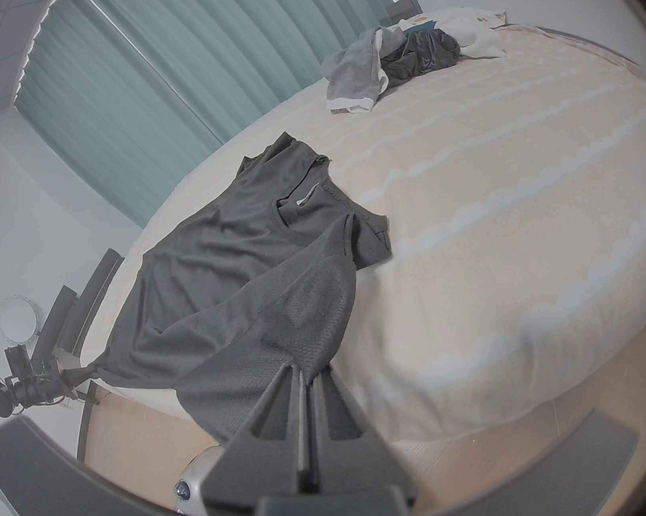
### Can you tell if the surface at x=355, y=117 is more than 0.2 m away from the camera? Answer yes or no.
yes

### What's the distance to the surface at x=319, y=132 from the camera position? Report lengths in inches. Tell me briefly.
The surface at x=319, y=132 appears at a camera distance of 14.0 in.

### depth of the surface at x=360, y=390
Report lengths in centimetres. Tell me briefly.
The distance between the lens and the surface at x=360, y=390 is 10.4 cm.

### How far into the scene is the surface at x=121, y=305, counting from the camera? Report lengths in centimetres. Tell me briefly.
The z-distance from the camera to the surface at x=121, y=305 is 43.2 cm.

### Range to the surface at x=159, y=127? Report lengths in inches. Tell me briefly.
Along the camera's viewing axis, the surface at x=159, y=127 is 48.9 in out.

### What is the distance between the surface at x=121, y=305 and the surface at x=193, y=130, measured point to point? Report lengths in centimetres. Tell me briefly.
The estimated distance from the surface at x=193, y=130 to the surface at x=121, y=305 is 160.1 cm.

